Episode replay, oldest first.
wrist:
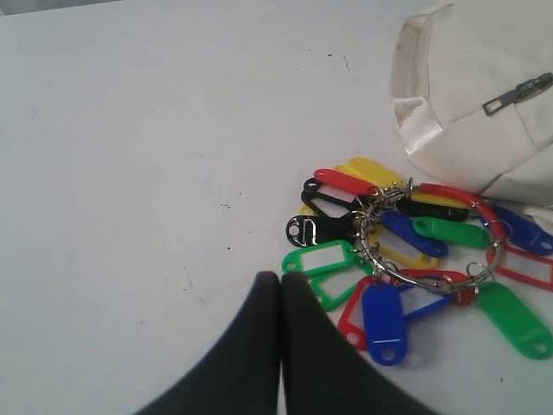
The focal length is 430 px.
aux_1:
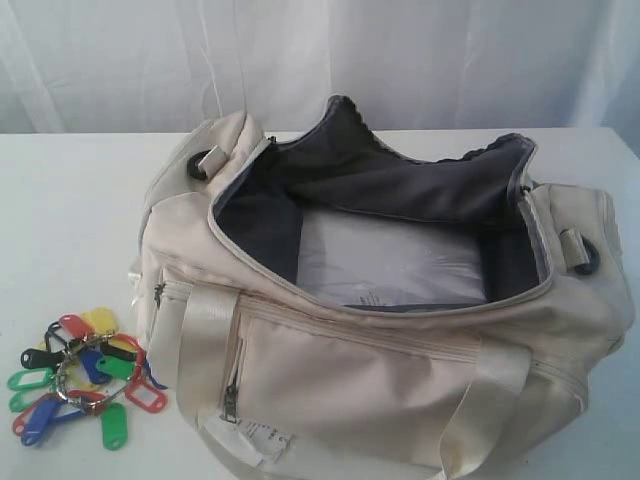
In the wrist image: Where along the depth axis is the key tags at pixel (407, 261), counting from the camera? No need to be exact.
roughly 273 millimetres
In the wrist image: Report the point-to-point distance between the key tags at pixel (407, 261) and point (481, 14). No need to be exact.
roughly 210 millimetres
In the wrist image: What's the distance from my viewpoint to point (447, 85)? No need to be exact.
roughly 314 millimetres
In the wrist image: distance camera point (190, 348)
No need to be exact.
roughly 249 millimetres
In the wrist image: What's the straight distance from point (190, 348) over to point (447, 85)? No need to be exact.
roughly 249 millimetres
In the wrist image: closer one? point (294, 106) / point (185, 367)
point (185, 367)
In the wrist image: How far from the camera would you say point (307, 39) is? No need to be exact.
roughly 502 millimetres
